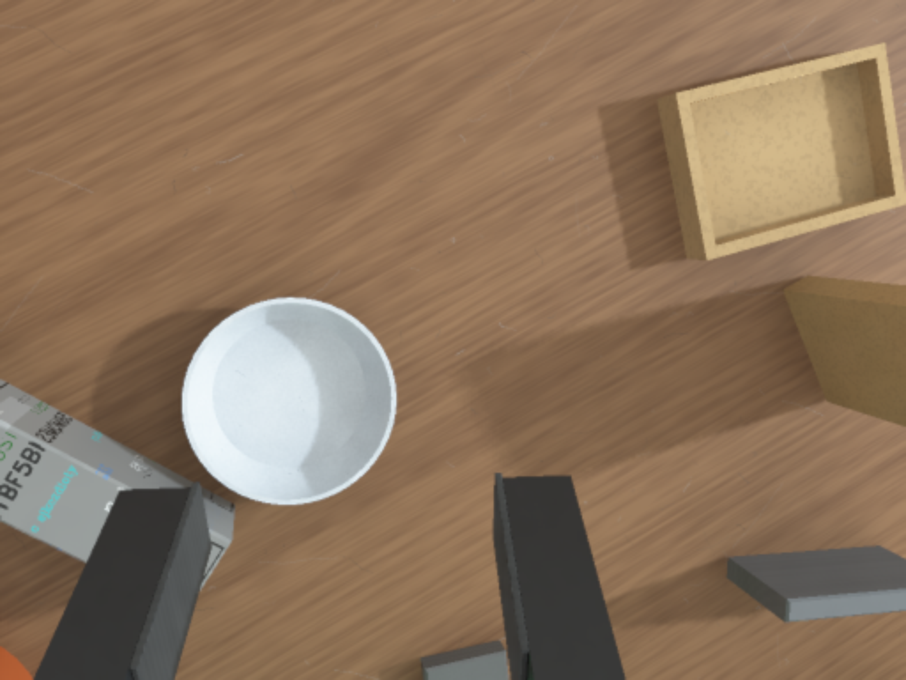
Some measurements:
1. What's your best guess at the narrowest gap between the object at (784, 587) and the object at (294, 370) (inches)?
4.9 inches
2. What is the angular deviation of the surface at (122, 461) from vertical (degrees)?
0°
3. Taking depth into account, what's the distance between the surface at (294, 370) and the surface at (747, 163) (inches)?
5.9 inches
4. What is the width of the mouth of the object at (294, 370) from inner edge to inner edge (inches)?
2.1 inches
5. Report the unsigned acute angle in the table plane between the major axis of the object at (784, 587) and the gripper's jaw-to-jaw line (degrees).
2°
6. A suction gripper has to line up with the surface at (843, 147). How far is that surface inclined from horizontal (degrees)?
0°
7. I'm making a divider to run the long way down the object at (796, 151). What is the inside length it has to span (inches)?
2.5 inches
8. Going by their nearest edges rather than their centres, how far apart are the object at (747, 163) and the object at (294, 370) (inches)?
3.9 inches
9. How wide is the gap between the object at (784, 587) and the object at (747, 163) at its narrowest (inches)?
3.9 inches
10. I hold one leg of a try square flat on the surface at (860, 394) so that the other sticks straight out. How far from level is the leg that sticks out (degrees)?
0°
